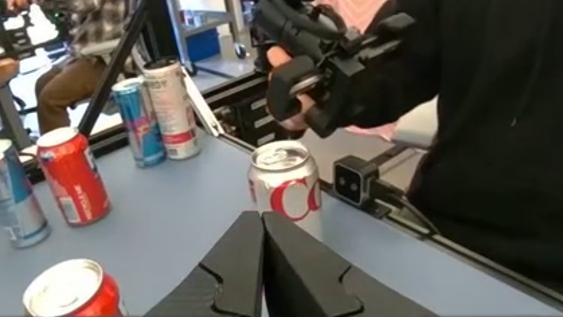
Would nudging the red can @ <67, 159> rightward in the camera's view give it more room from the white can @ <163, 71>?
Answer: no
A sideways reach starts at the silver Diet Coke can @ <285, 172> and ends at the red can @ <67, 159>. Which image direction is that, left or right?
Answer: left
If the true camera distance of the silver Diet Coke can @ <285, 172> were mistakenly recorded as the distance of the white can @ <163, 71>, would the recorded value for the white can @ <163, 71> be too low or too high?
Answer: too low
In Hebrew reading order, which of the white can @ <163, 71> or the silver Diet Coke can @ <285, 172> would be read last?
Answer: the white can
